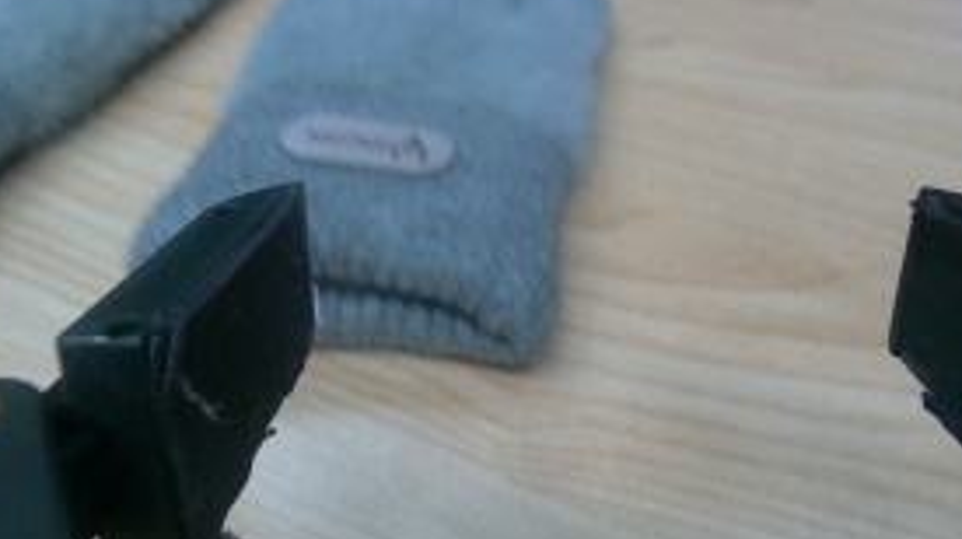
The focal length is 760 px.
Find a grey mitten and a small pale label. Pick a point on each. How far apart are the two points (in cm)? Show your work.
Grey mitten: at (411, 99), depth ~ 18.0 cm
Small pale label: at (351, 141), depth ~ 16.2 cm
Gap in the image plane ~ 1.5 cm
Depth gap = 18.0 - 16.2 = 1.8 cm
Total distance = sqrt(gap in the image plane**2 + depth gap**2) = sqrt(1.5**2 + 1.8**2) = 2.3 cm
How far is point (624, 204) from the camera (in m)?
0.201
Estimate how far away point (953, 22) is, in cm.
30.3
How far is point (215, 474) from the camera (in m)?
0.071
